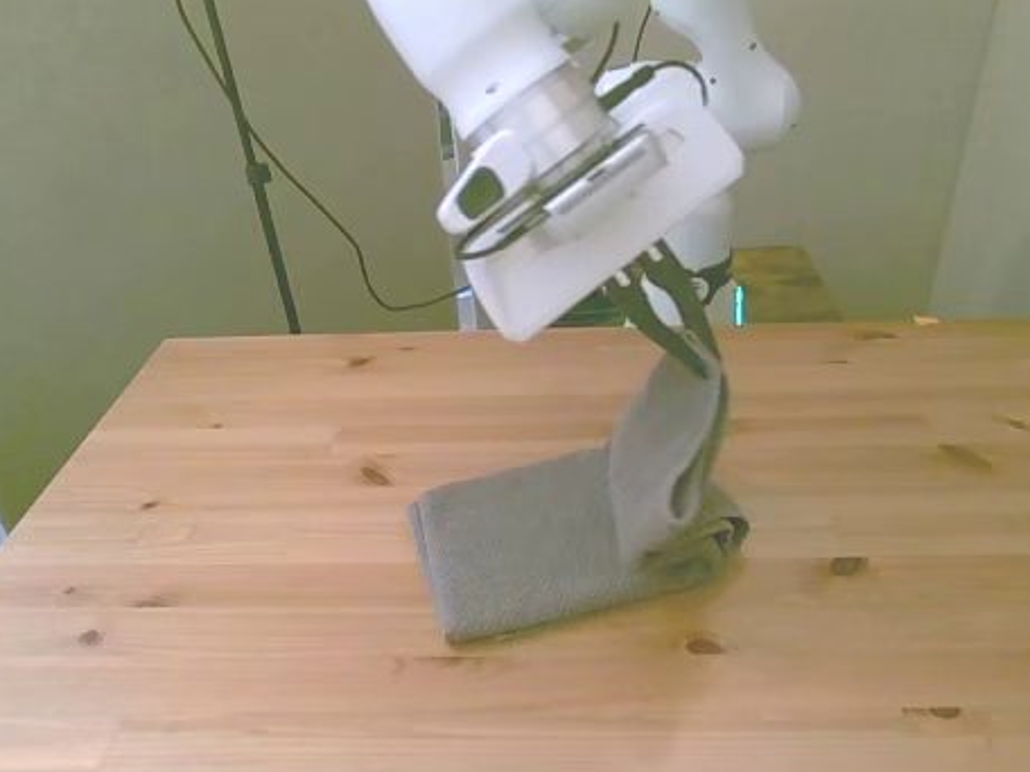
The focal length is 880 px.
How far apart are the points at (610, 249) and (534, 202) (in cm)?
6.0
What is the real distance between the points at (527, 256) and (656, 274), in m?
0.090
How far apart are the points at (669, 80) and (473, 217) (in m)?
0.163
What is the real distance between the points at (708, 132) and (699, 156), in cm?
1.7
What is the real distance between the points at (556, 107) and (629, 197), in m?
0.078
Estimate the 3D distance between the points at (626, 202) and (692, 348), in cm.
11.2
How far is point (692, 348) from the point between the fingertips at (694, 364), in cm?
1.8
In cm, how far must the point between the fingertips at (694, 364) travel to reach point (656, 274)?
7.4
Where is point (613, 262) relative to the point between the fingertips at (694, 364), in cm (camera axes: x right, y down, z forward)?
-6.0, -6.8, -2.9
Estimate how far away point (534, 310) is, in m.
0.588
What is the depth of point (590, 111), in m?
0.555
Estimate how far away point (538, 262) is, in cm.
58.2
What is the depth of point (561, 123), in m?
0.542
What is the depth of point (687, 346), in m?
0.619
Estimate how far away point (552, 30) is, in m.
0.586
